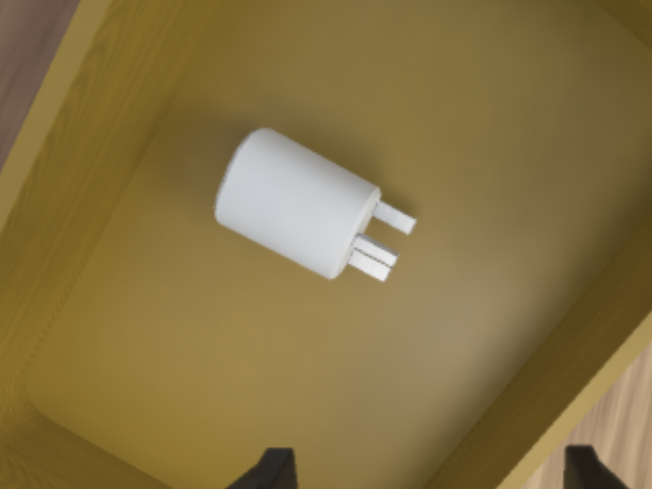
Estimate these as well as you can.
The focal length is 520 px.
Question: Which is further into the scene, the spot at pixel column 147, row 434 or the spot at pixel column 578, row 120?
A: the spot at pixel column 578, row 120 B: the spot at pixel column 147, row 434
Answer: B: the spot at pixel column 147, row 434

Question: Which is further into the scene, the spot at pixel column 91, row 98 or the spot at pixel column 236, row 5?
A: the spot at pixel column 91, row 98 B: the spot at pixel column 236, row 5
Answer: B: the spot at pixel column 236, row 5

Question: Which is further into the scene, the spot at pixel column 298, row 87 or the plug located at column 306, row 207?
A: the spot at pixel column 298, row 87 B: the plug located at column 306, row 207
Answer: A: the spot at pixel column 298, row 87

